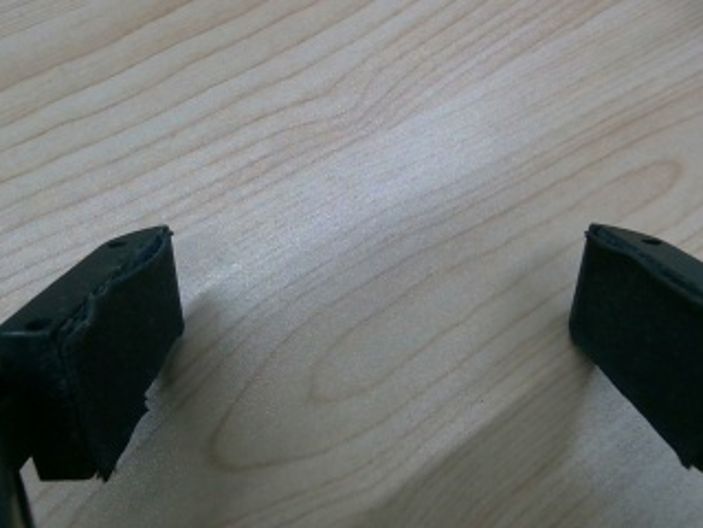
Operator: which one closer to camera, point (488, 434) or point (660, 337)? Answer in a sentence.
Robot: Point (660, 337) is nearer.
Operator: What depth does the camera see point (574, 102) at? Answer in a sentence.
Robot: Its depth is about 4.9 inches.
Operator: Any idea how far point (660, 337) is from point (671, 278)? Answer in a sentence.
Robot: It's about 0.3 inches.
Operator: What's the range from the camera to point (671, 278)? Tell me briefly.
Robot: Roughly 2.7 inches from the viewpoint.
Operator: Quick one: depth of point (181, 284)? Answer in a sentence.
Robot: I'd estimate 4.0 inches.
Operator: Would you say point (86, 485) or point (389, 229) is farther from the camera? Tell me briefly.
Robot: Point (389, 229), by depth.
